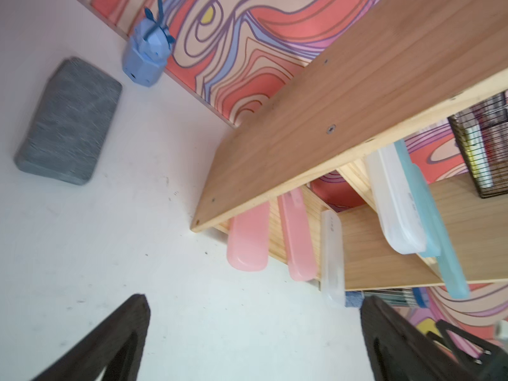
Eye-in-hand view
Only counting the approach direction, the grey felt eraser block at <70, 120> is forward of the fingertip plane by 20.9 cm.
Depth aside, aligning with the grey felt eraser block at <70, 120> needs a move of 23.6 cm to the left and 3.8 cm up.
